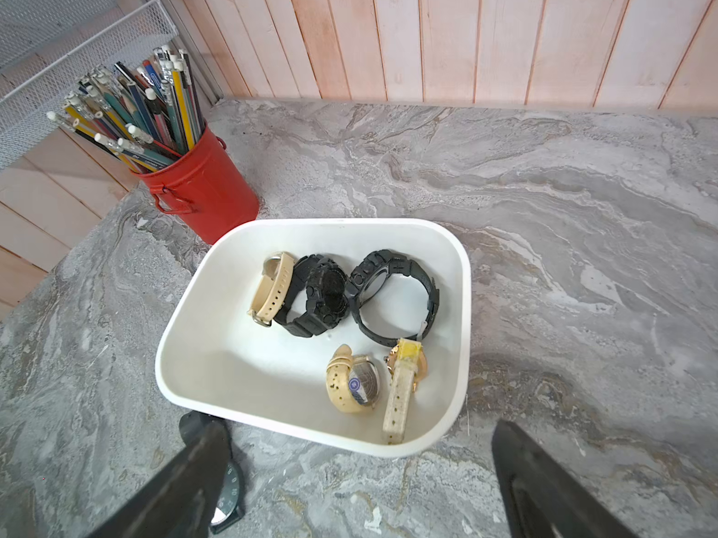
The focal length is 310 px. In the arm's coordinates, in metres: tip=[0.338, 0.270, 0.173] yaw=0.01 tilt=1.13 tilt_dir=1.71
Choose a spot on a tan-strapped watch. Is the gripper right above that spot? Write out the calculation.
Tan-strapped watch: at (271, 288)
Spot straight below the gripper: (425, 483)
Gap right in the picture ≈ -0.130 m
Gap up in the picture ≈ 0.150 m
Picture right, in the arm's axes = (cos(yaw), sin(yaw)) = (cos(0.01), sin(0.01)) = (1.000, 0.010)
Picture up, in the arm's axes = (-sin(yaw), cos(yaw)) = (-0.010, 1.000)
Move = gap right × picture right + gap up × picture up = -0.130 × (1.000, 0.010) + 0.150 × (-0.010, 1.000) = (-0.132, 0.149) m
New position = tip + move = (0.338, 0.270) + (-0.132, 0.149) = (0.206, 0.419) m
Distance to move = √((-0.132)² + 0.149²) = 0.199 m
Lined up (within 0.02 m)? 0.199 ≥ 0.02, so no
